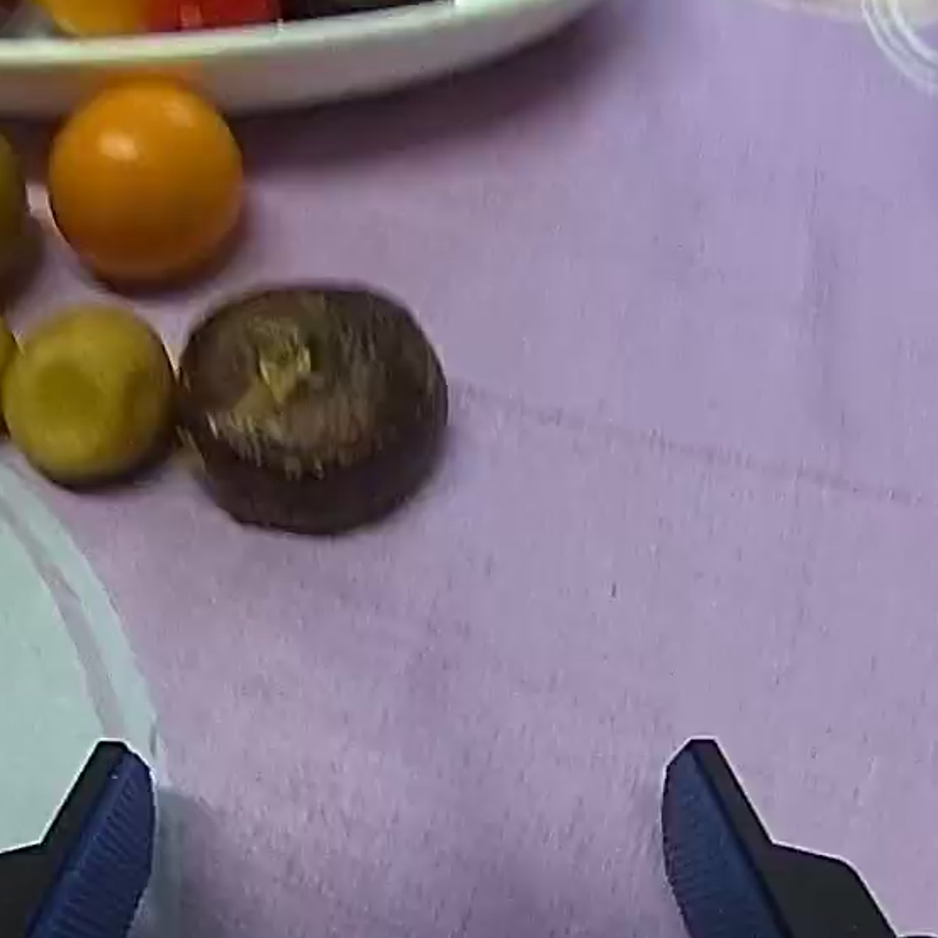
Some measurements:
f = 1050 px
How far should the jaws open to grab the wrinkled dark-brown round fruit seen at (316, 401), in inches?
My estimate is 1.5 in.
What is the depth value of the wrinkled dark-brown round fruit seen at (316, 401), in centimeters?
Looks like 14.7 cm.
